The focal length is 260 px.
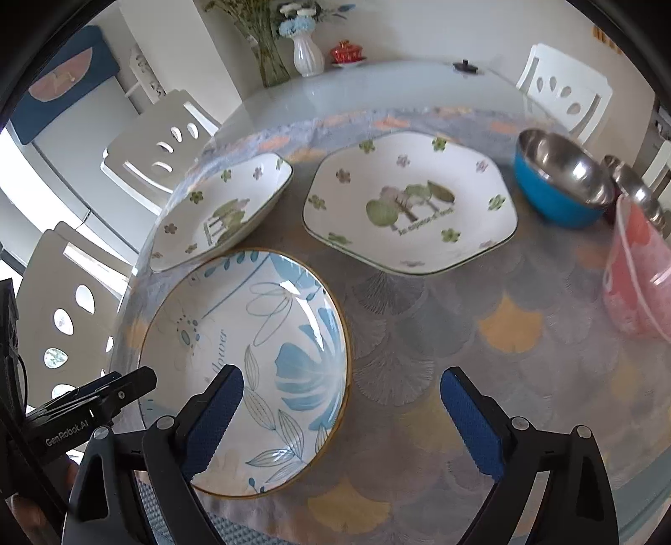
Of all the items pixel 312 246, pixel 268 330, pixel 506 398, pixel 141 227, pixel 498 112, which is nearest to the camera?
pixel 506 398

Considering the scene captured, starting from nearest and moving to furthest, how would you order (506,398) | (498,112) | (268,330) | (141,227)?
1. (506,398)
2. (268,330)
3. (498,112)
4. (141,227)

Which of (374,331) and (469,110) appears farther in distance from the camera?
(469,110)

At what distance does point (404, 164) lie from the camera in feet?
0.818

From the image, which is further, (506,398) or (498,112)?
(498,112)

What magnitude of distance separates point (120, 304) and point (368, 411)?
0.371m

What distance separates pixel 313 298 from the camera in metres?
0.194

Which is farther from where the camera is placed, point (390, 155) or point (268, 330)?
point (390, 155)

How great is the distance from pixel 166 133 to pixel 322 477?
732 millimetres

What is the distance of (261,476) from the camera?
14.0 centimetres

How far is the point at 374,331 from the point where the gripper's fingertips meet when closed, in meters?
0.070

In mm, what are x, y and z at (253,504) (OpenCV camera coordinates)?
(-67, 163, 147)

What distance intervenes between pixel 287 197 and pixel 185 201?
0.159 m

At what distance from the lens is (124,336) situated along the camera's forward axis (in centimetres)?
25.2

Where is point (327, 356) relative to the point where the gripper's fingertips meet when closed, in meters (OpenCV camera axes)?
(-0.008, 0.005, 0.048)

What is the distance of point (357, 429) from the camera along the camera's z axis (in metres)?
0.164

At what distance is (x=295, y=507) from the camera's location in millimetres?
143

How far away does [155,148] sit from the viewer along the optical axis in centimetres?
41.5

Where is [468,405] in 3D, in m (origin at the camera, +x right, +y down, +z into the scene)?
(0.048, 0.040, 0.081)

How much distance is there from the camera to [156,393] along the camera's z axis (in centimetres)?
19.4

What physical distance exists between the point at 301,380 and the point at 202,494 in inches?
5.86

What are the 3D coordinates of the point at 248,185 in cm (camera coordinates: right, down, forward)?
(-12.1, -15.3, 31.2)

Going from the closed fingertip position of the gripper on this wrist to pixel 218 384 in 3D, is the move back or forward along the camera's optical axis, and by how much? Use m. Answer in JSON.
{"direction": "back", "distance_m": 0.038}

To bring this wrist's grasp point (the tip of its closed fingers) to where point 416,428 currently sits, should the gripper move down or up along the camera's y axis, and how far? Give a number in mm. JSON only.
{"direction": "down", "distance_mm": 54}

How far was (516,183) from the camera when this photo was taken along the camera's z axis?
0.231m

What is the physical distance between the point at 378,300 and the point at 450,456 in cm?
13.3

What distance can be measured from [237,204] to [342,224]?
0.505ft
